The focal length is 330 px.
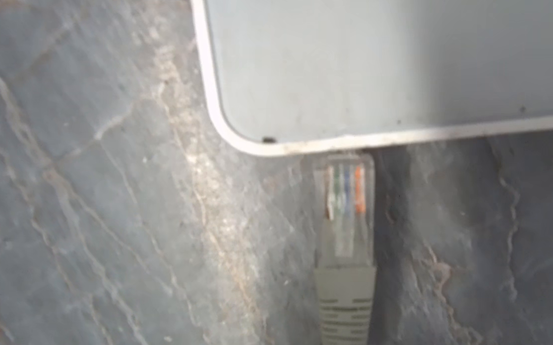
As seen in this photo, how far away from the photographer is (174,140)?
0.315ft

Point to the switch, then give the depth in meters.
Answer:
[476,5], 0.058 meters

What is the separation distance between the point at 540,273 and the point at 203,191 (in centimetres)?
9.8

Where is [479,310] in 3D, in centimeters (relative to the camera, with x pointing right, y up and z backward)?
(6.0, -3.8, -8.7)

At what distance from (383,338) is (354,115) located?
0.066 m

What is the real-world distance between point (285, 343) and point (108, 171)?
68 millimetres

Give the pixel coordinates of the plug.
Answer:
(344, 210)

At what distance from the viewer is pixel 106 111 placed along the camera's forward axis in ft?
0.322

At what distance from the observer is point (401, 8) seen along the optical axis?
61 millimetres

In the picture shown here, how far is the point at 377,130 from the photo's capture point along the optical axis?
65 millimetres

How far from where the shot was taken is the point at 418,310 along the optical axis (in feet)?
0.298

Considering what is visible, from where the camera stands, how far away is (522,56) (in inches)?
2.27

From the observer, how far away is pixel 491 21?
0.190ft

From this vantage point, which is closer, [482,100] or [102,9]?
[482,100]

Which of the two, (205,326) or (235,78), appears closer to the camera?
(235,78)

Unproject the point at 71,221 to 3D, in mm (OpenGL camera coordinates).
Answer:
(-56, -13, -106)

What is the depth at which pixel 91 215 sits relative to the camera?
0.104 m

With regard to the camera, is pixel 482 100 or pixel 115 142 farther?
pixel 115 142

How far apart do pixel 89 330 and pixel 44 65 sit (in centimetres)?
7.1
